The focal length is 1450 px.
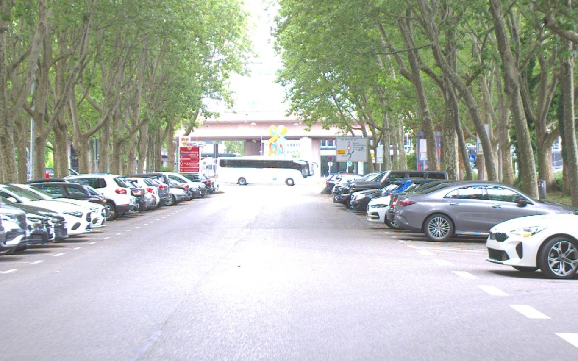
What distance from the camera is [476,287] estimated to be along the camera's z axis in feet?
65.7

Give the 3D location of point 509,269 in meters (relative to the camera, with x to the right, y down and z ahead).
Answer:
(3.69, 1.48, 24.17)

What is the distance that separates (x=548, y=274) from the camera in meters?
23.3

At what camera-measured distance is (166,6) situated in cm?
6556

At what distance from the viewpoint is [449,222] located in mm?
33343

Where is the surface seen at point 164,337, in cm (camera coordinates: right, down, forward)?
(-114, 144, 1338)

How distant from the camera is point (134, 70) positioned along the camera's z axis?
7639cm

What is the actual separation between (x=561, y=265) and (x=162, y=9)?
44899mm

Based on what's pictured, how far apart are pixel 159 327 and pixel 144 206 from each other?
3736 centimetres

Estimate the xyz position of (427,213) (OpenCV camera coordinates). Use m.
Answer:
(3.18, 0.76, 33.39)

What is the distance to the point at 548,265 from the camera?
858 inches

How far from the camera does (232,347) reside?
41.9 feet

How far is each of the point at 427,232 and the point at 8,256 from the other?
33.7 feet

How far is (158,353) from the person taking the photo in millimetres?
12303

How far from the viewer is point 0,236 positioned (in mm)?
23520

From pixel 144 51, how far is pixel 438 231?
45.3 metres
